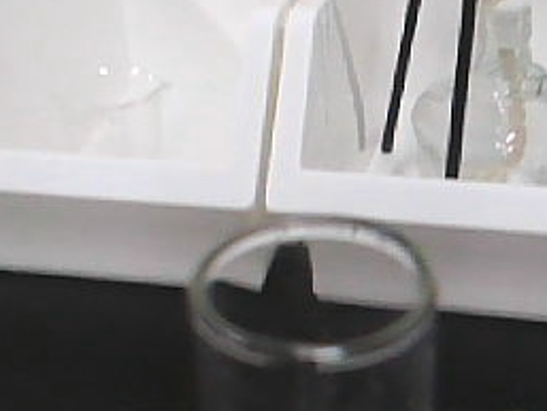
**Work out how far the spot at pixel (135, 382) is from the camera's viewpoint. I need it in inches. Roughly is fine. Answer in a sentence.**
From the look of it, the spot at pixel (135, 382) is 15 in from the camera.

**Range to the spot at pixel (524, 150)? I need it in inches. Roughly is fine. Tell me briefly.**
The depth of the spot at pixel (524, 150) is 17 in.

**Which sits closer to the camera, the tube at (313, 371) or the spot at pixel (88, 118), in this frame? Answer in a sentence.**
The tube at (313, 371) and the spot at pixel (88, 118) differ in depth, and the closer of them is the tube at (313, 371).

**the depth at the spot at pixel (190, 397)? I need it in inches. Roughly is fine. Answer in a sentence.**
Seen from the camera, the spot at pixel (190, 397) lies at a depth of 15 in.

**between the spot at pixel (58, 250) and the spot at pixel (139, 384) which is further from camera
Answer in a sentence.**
Comparing the spot at pixel (139, 384) and the spot at pixel (58, 250), the more distant object is the spot at pixel (58, 250).

